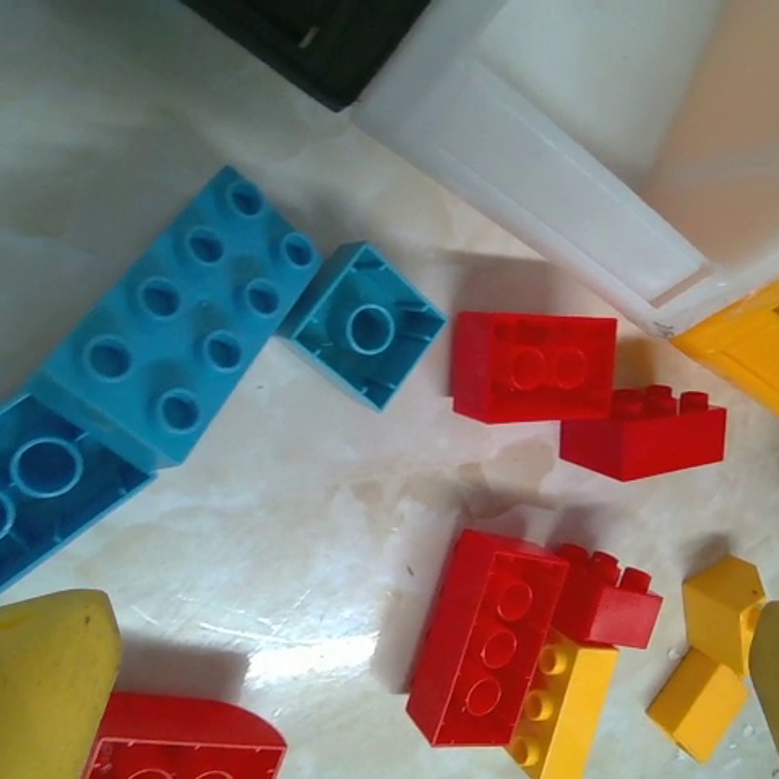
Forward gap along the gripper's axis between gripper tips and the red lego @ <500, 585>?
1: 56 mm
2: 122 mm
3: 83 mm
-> 3
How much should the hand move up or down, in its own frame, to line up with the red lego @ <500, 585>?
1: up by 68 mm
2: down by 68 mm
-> 2
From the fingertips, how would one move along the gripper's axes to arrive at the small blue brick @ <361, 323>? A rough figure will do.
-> Left by 20 mm, up by 15 mm, forward by 90 mm
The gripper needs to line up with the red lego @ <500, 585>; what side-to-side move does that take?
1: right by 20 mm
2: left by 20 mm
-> 1
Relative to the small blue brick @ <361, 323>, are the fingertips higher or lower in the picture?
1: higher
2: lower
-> 2
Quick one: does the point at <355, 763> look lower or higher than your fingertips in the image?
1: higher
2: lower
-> 2
